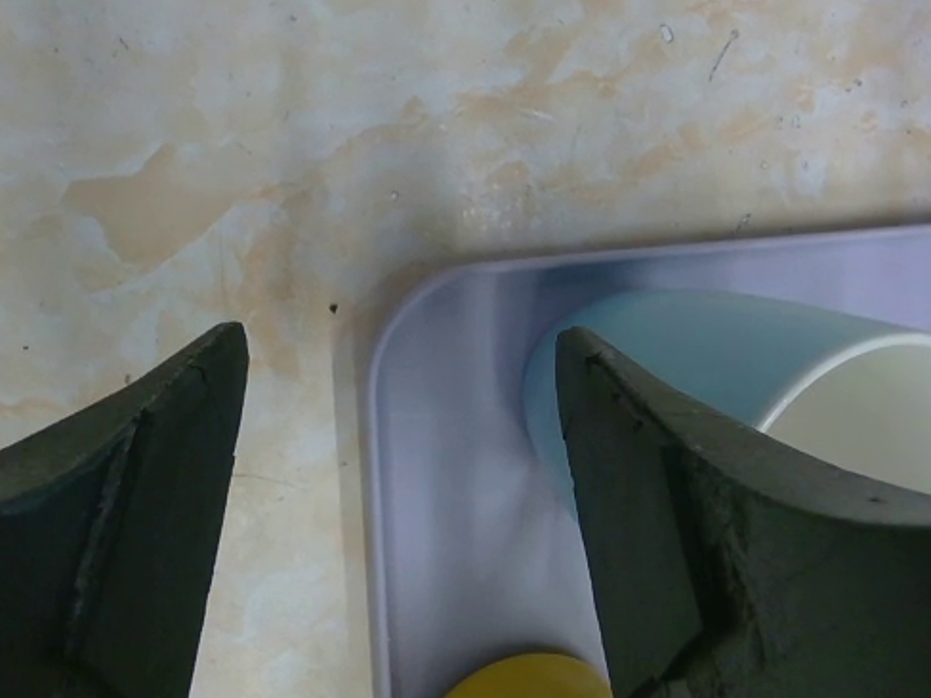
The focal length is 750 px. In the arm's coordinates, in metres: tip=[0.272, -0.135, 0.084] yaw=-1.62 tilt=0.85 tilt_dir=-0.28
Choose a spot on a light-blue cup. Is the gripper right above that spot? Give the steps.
Light-blue cup: pixel (750, 355)
Where the gripper would land: (343, 304)
Gap right in the picture ≈ 0.068 m
Gap up in the picture ≈ -0.002 m
Picture right, in the arm's axes = (cos(yaw), sin(yaw)) = (cos(-1.62), sin(-1.62)) = (-0.049, -0.999)
Picture up, in the arm's axes = (-sin(yaw), cos(yaw)) = (0.999, -0.049)
Move = gap right × picture right + gap up × picture up = 0.068 × (-0.049, -0.999) + (-0.002) × (0.999, -0.049) = (-0.005, -0.068) m
Goal = tip + move = (0.272, -0.135) + (-0.005, -0.068) = (0.267, -0.203) m
Distance to move = √((-0.005)² + (-0.068)²) = 0.068 m
Lined up (within 0.02 m)? 0.068 ≥ 0.02, so no
